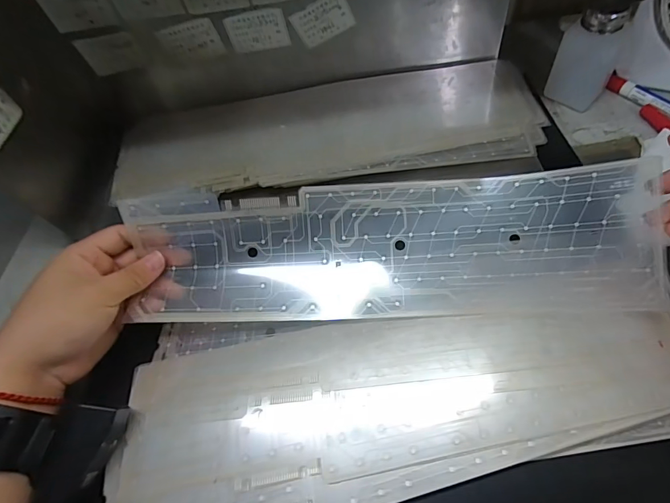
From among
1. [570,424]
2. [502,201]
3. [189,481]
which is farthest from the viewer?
[502,201]

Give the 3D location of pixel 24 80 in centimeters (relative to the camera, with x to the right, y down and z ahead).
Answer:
(-27.9, -15.5, 38.9)

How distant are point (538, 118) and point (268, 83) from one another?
303 mm

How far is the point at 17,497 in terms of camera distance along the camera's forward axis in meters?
0.27

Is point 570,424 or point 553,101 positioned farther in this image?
point 553,101

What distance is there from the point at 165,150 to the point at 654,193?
0.46m

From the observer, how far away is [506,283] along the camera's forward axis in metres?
0.30

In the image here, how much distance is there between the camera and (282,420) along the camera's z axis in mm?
289

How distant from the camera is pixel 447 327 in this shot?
0.983 ft

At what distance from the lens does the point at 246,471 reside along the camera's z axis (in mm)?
277

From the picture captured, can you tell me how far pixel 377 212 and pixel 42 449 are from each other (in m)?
0.28

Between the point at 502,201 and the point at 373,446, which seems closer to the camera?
the point at 373,446

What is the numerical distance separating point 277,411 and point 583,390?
221 mm

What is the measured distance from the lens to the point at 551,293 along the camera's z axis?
290 millimetres

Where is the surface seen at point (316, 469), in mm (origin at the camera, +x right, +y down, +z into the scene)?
(-11, 147, 266)

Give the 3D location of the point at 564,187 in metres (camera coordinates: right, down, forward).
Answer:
(0.182, -0.050, 0.289)

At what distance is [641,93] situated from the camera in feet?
1.31

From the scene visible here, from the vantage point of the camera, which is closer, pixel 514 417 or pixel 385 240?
pixel 514 417

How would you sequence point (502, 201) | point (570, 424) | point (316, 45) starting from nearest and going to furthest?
point (570, 424)
point (502, 201)
point (316, 45)

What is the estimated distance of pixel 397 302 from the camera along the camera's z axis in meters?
0.31

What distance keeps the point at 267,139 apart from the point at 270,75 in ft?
0.27

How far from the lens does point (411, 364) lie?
290mm

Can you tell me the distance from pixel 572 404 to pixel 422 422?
4.18 inches
